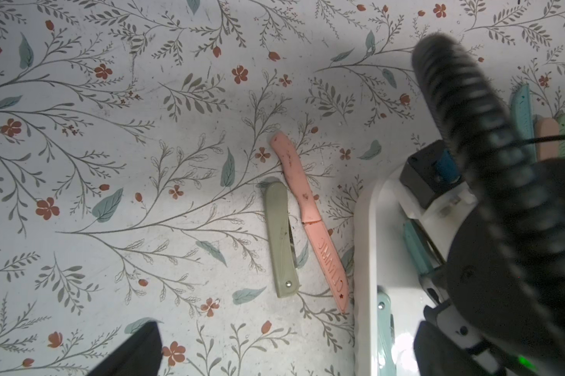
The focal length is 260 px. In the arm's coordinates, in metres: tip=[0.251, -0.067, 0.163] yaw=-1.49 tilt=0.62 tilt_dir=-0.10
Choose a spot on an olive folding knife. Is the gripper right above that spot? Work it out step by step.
Olive folding knife: pixel (280, 240)
Spot straight below the gripper: (266, 267)
Offset right in the image ≈ 0.013 m
Offset up in the image ≈ 0.024 m
Image right, in the arm's axes = (cos(yaw), sin(yaw)) = (cos(-1.49), sin(-1.49)) = (0.081, -0.997)
Image up, in the arm's axes = (-sin(yaw), cos(yaw)) = (0.997, 0.081)
Move = offset right × image right + offset up × image up = 0.013 × (0.081, -0.997) + 0.024 × (0.997, 0.081) = (0.025, -0.011) m
Target = tip + move = (0.251, -0.067) + (0.025, -0.011) = (0.276, -0.078) m
Length of the move = √(0.025² + (-0.011)²) = 0.027 m
Lined up (within 0.02 m)? 0.027 ≥ 0.02, so no
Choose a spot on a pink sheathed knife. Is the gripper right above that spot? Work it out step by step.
Pink sheathed knife: pixel (312, 220)
Spot straight below the gripper: (266, 267)
Offset right in the image ≈ 0.043 m
Offset up in the image ≈ 0.041 m
Image right, in the arm's axes = (cos(yaw), sin(yaw)) = (cos(-1.49), sin(-1.49)) = (0.081, -0.997)
Image up, in the arm's axes = (-sin(yaw), cos(yaw)) = (0.997, 0.081)
Move = offset right × image right + offset up × image up = 0.043 × (0.081, -0.997) + 0.041 × (0.997, 0.081) = (0.044, -0.040) m
Target = tip + move = (0.251, -0.067) + (0.044, -0.040) = (0.295, -0.107) m
Length of the move = √(0.044² + (-0.040)²) = 0.059 m
Lined up (within 0.02 m)? 0.059 ≥ 0.02, so no
